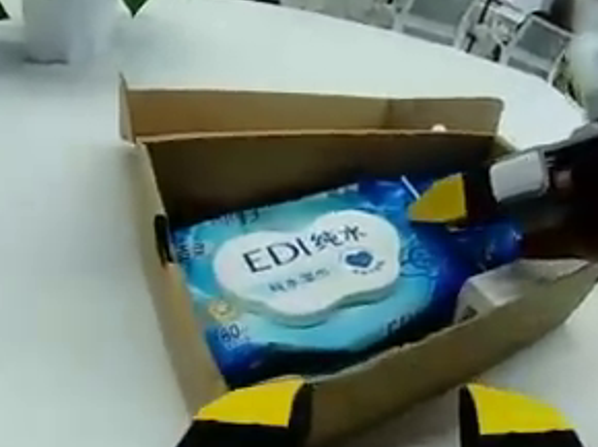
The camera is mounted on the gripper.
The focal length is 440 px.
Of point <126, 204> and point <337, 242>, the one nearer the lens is point <337, 242>.
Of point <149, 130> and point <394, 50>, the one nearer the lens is point <149, 130>.
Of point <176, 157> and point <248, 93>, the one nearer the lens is point <176, 157>.
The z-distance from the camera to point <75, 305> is 23.7 cm.
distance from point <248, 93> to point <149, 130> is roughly 10.0 cm
